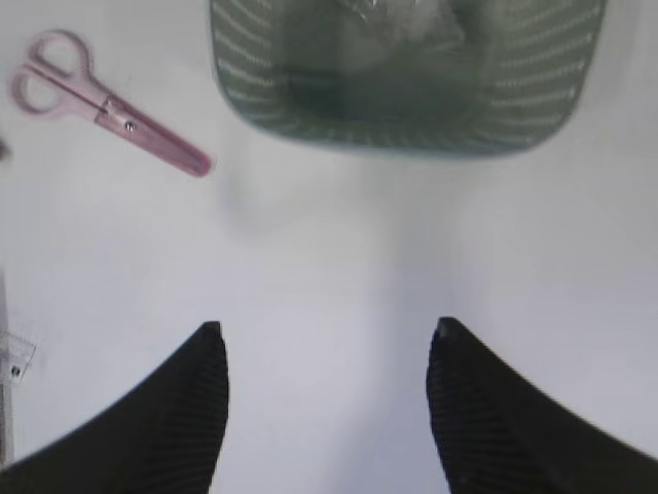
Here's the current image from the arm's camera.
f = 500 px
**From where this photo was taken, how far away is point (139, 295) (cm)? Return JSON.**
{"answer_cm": 30.6}

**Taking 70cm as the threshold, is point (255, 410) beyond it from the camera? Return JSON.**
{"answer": false}

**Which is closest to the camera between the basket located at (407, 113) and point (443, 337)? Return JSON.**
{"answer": "point (443, 337)"}

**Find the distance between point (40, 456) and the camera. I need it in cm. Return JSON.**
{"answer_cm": 6.8}

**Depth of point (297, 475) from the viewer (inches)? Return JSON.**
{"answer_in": 12.4}

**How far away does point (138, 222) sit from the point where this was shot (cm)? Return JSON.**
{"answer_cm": 30.1}

